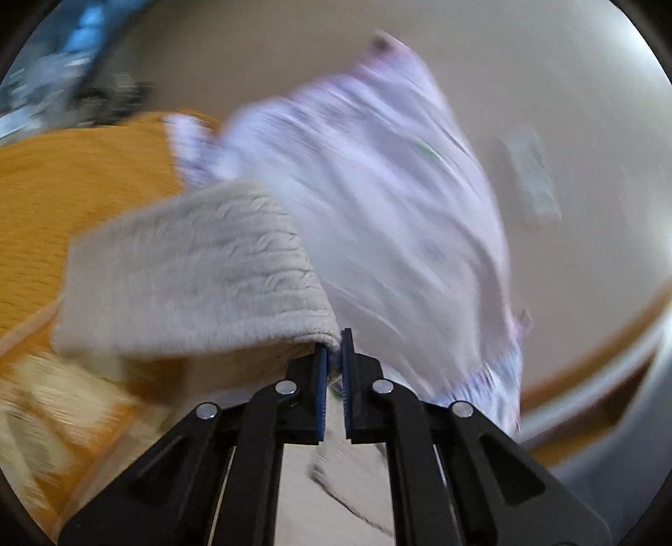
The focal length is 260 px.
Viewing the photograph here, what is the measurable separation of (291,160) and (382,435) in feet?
0.832

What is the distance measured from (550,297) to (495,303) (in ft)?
0.864

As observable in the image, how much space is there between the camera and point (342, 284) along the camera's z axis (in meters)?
0.278

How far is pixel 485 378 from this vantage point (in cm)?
45.3

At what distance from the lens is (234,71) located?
35.3 centimetres

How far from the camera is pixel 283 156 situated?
9.73 inches

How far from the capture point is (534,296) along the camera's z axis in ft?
1.421

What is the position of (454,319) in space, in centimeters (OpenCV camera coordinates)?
(16.3, 6.3, 32.2)

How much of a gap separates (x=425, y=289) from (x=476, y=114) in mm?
311

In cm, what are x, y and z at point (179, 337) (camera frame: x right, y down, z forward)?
(-6.9, 2.8, 9.7)

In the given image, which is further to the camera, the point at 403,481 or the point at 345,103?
the point at 345,103

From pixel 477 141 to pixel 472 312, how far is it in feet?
0.911

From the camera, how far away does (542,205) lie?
13.97 inches

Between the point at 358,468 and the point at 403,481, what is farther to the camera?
the point at 358,468

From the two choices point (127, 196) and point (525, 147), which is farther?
point (525, 147)

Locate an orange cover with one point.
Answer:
[62, 189]

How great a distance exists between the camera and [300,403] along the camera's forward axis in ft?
0.243

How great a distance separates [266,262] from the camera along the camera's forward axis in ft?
0.363
